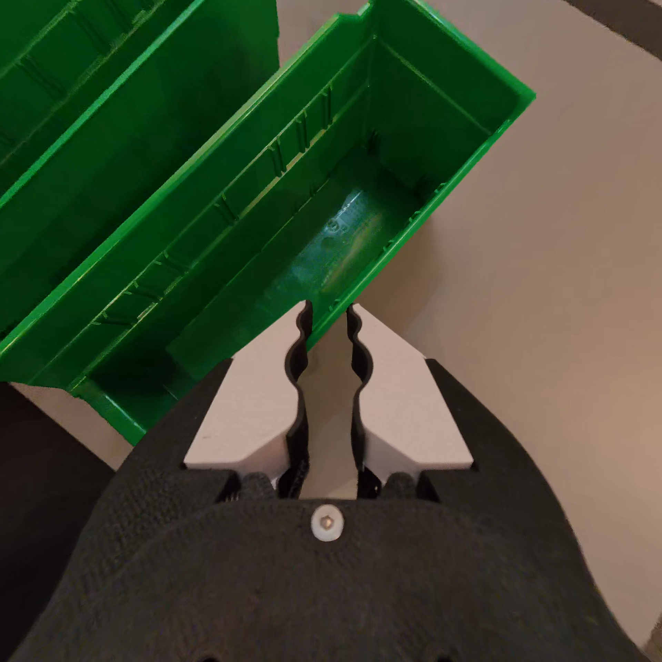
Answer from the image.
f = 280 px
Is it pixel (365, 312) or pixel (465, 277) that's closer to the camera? Pixel (365, 312).
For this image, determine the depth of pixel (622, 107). 247 mm.
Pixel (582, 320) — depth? 229 mm.
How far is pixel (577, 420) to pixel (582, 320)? 81 mm.
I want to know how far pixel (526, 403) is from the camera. 223 mm.
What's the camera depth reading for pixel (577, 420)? 222 mm.
